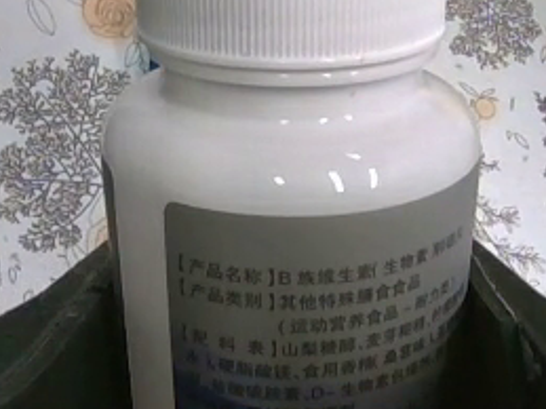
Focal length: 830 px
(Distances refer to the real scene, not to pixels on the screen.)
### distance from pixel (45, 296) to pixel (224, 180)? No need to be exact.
approx. 3cm

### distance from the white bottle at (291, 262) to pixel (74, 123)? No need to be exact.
approx. 26cm

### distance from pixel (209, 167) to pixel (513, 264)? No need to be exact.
approx. 28cm

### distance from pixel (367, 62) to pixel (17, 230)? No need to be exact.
approx. 26cm

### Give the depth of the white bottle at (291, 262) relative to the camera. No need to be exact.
approx. 9cm

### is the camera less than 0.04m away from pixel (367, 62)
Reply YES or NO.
NO

